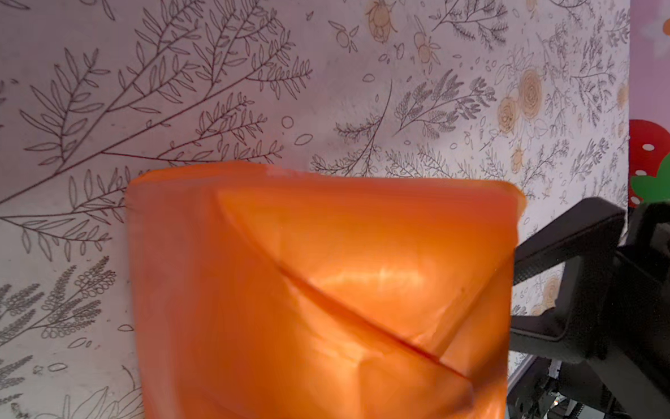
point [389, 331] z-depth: 77 mm
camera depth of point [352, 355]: 73 mm
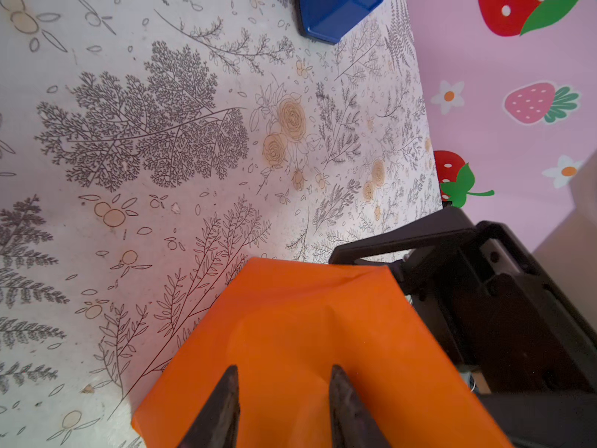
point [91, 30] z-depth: 139 mm
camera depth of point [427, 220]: 148 mm
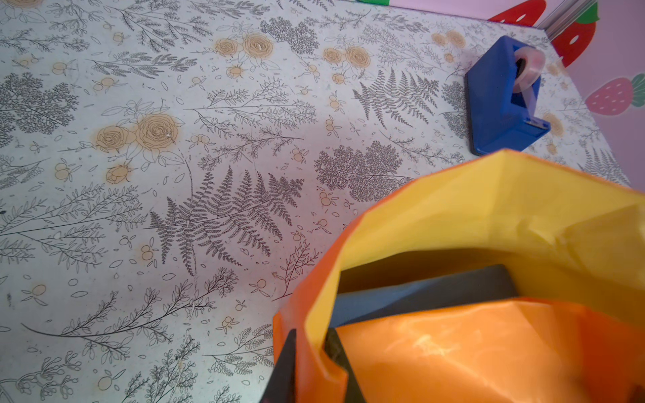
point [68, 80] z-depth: 233 mm
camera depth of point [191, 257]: 210 mm
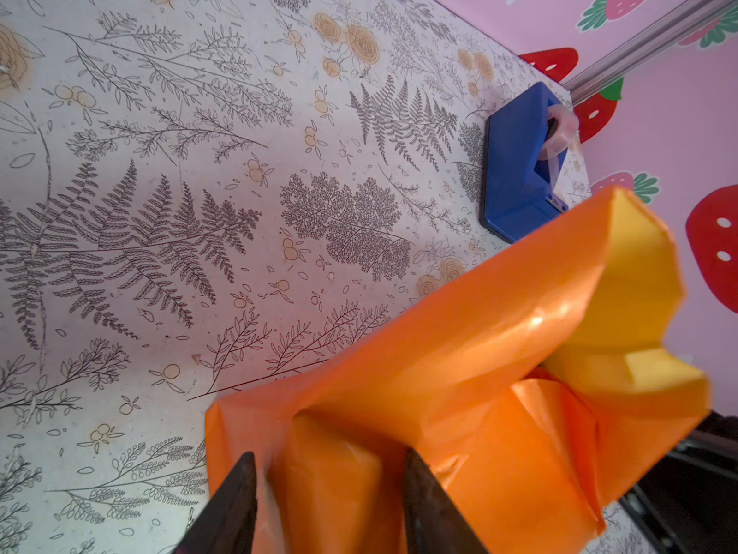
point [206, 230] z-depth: 191 mm
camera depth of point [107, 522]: 135 mm
